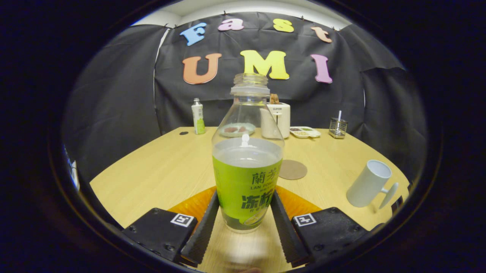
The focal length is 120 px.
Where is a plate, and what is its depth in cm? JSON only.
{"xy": [248, 126], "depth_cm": 8.5}
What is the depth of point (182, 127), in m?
0.770
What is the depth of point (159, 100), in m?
0.700
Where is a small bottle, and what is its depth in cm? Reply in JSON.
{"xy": [199, 129], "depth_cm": 58.9}
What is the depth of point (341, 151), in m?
0.356
